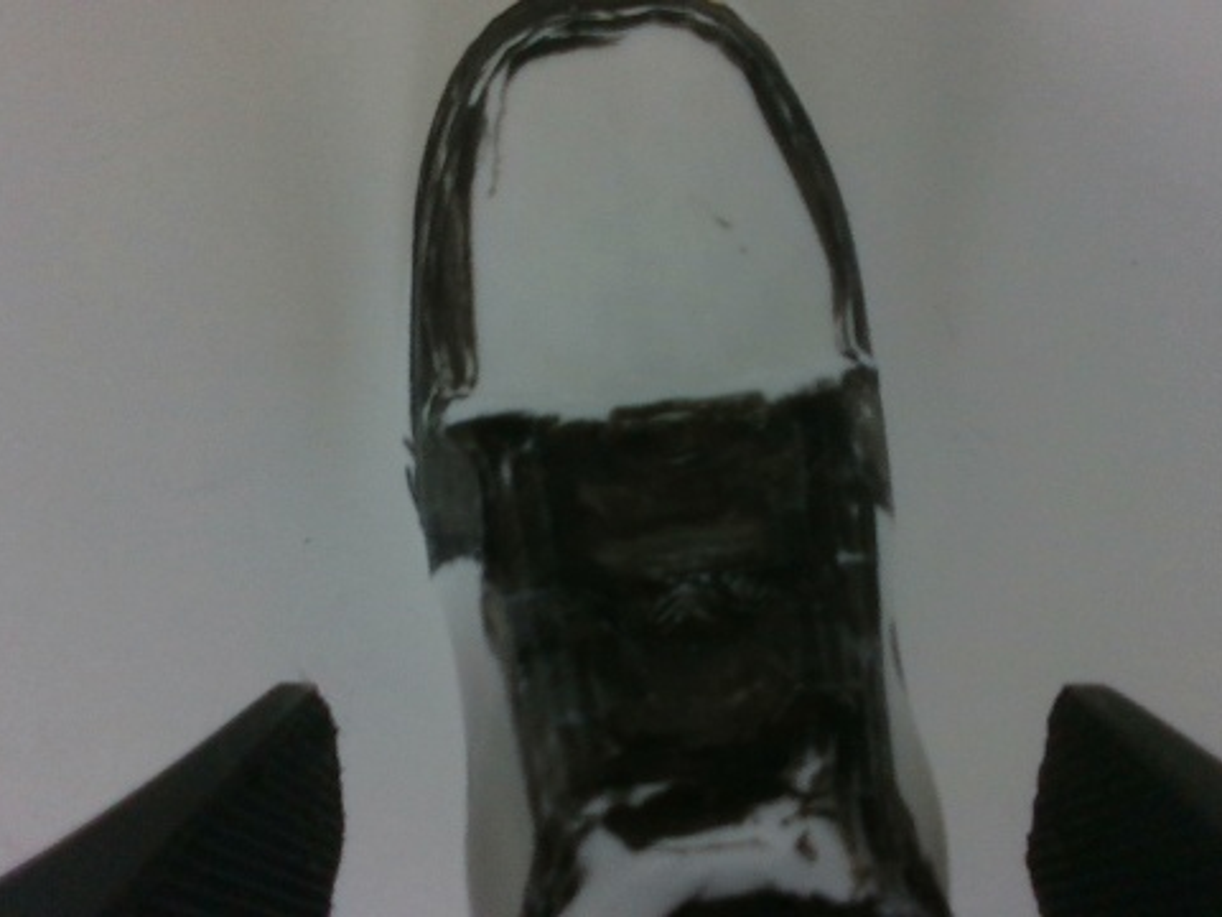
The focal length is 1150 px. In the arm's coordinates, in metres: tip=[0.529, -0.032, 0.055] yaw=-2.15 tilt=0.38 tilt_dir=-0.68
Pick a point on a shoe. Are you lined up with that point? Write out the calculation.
Shoe: pixel (670, 485)
Going straight down, the gripper lands at: (696, 763)
Offset right in the picture ≈ -0.004 m
Offset up in the picture ≈ 0.028 m
Picture right, in the arm's axes = (cos(yaw), sin(yaw)) = (cos(-2.15), sin(-2.15)) = (-0.547, -0.837)
Picture up, in the arm's axes = (-sin(yaw), cos(yaw)) = (0.837, -0.547)
Move = offset right × picture right + offset up × picture up = -0.004 × (-0.547, -0.837) + 0.028 × (0.837, -0.547) = (0.026, -0.012) m
New position = tip + move = (0.529, -0.032) + (0.026, -0.012) = (0.555, -0.044) m
Distance to move = √(0.026² + (-0.012)²) = 0.029 m
Lined up (within 0.02 m)? 0.029 ≥ 0.02, so no
